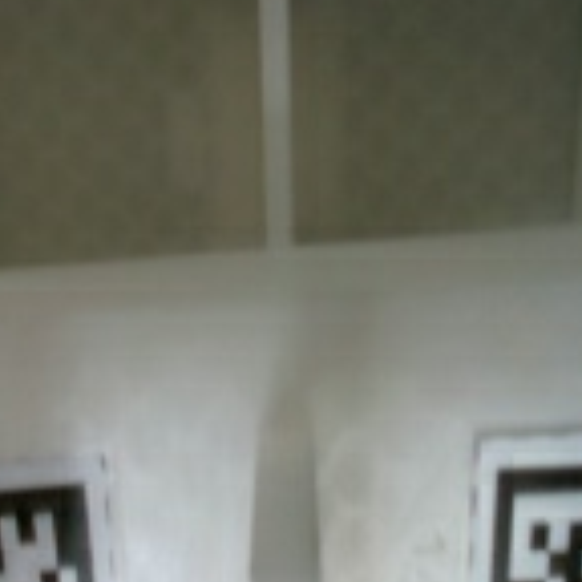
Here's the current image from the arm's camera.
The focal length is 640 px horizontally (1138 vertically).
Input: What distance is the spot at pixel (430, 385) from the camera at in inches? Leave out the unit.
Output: 3.2
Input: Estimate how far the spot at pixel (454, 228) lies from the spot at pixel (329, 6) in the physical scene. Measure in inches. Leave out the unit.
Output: 1.5
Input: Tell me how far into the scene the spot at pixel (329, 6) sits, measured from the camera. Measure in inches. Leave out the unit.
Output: 4.9
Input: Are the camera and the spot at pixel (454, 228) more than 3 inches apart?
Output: Yes.
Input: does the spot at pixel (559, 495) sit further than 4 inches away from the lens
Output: No.
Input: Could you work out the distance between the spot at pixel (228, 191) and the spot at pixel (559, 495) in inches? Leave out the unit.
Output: 2.8
